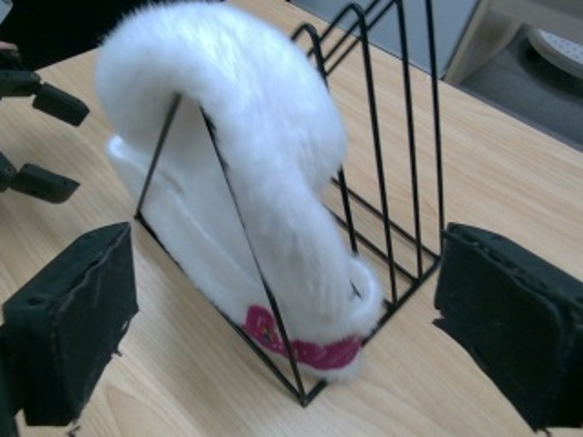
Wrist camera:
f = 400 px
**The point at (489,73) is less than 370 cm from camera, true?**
Yep

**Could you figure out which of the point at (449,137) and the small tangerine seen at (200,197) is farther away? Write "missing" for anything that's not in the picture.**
missing

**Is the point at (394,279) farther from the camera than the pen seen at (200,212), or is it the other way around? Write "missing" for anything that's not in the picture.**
missing

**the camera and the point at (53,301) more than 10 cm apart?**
Nope

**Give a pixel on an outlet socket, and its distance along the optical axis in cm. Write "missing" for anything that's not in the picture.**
missing

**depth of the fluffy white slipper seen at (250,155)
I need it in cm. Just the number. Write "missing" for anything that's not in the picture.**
15.4

